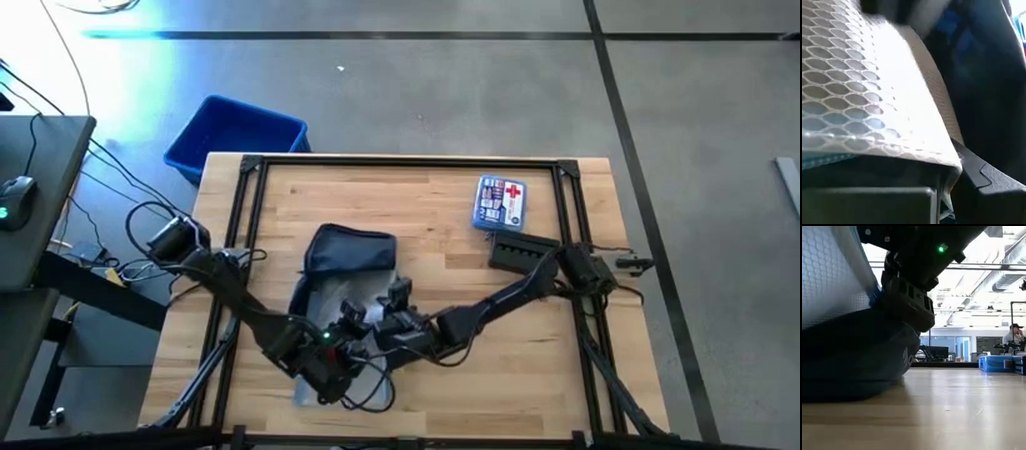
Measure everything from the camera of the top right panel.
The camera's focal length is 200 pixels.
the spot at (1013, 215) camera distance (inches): 1.5
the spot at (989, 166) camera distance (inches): 2.8
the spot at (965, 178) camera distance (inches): 2.6
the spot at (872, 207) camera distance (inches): 1.4
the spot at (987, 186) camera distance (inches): 2.3
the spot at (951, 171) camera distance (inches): 2.8
